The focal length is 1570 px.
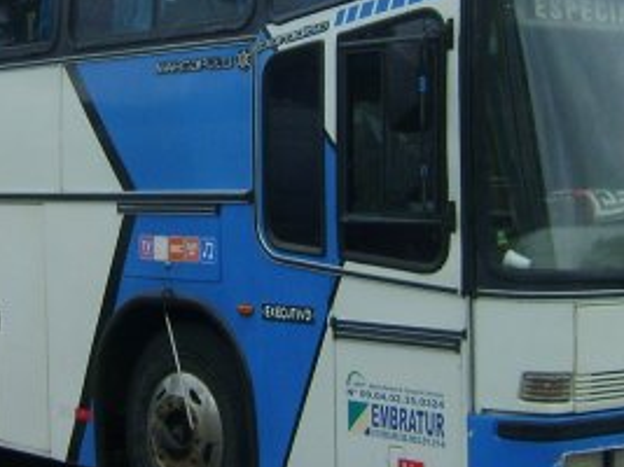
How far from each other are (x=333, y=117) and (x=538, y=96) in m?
1.03

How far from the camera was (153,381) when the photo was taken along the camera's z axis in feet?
27.8

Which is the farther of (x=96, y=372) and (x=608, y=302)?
(x=96, y=372)

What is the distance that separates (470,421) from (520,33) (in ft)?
5.38

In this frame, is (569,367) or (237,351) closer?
(569,367)

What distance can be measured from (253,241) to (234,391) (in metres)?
0.79

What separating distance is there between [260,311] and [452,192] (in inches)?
57.3

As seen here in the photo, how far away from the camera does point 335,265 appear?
7.23 m

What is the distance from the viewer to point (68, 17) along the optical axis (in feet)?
29.3

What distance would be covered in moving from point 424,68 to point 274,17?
1.10 m

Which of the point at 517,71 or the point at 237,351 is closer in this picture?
the point at 517,71

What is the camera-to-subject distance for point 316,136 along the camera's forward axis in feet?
24.0

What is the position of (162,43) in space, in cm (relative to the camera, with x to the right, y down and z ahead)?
(-79, -101, 825)

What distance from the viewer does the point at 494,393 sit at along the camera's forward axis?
6518mm

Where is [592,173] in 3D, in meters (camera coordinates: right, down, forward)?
(1.19, -0.25, 6.70)

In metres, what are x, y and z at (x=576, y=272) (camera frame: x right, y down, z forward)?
(1.09, 0.16, 6.55)

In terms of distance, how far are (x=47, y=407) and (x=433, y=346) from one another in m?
3.21

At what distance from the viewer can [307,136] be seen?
24.2ft

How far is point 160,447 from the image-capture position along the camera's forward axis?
8.38 meters

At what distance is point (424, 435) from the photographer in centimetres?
679

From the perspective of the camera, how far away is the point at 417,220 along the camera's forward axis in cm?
680
